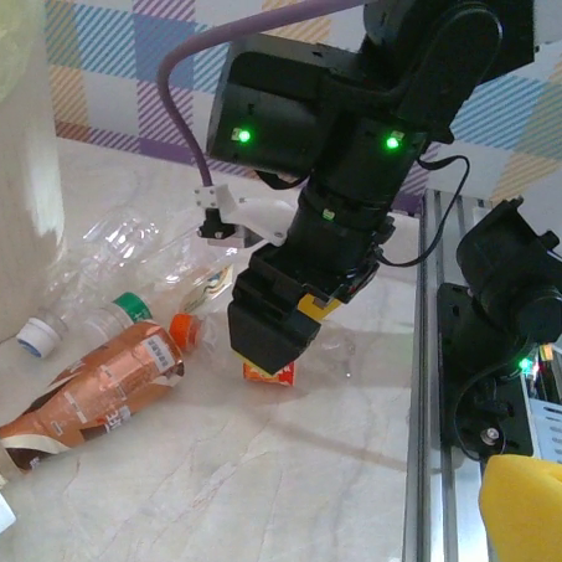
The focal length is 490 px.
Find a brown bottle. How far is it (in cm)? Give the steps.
Position in the image: (133, 371)
Edge pixels: (59, 374), (99, 434)
Span in pixels = √((99 − 59)² + (434 − 374)²) = 72 px
Actual span ≈ 5.1 cm
Distance from the camera = focal length × actual span / span in pixels = 490 × 5.1 / 72 = 34.7 cm
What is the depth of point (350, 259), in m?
0.295
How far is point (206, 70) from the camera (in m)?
0.669
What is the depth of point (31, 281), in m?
0.416
